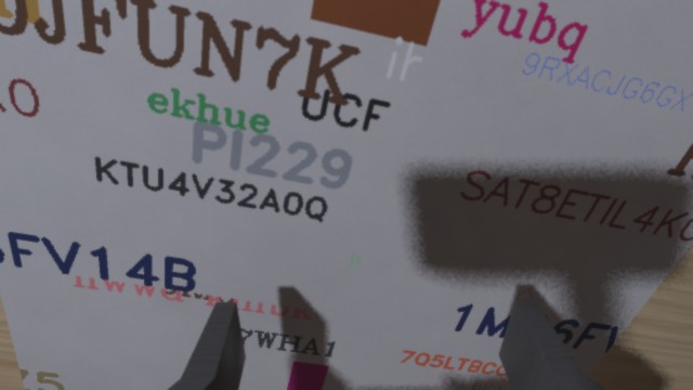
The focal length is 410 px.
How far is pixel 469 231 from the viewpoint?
0.409 ft

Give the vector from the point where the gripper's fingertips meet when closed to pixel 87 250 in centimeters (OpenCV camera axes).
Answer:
(-8.6, -1.9, 1.5)

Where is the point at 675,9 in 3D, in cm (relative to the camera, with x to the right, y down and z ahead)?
(7.5, -4.2, 9.5)

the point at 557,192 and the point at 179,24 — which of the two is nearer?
the point at 179,24

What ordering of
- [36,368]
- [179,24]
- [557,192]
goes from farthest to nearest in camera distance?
[36,368]
[557,192]
[179,24]

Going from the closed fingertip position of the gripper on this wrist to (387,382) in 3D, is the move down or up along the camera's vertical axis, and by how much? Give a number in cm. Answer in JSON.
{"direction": "down", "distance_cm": 3.6}

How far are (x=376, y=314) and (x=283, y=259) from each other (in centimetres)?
3.9

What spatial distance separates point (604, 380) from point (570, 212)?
0.282ft

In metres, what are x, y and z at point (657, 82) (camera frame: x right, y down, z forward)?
(0.078, -0.028, 0.103)

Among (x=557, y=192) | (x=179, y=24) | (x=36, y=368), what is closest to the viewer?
(x=179, y=24)

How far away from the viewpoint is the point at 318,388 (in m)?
0.160

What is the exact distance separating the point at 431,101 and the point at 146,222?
8.7cm

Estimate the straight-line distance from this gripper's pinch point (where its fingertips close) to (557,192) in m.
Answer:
0.065

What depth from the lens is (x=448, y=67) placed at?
0.100 meters

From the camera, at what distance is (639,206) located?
12.1 cm

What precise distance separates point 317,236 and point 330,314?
1.29 inches

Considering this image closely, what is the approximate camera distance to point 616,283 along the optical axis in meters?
0.136

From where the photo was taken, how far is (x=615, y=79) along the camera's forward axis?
0.336 feet

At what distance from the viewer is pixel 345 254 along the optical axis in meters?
0.128

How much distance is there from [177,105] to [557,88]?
9.5cm

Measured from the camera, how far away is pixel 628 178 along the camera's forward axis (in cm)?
11.6

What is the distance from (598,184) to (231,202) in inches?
4.11

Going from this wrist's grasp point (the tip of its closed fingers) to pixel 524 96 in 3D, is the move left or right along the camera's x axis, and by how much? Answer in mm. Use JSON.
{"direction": "right", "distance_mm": 37}

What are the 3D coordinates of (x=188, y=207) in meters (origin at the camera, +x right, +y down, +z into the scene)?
(-0.045, 0.004, 0.118)

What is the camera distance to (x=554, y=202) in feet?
0.394

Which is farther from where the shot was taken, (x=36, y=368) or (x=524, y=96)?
(x=36, y=368)

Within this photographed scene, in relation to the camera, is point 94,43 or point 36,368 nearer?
point 94,43
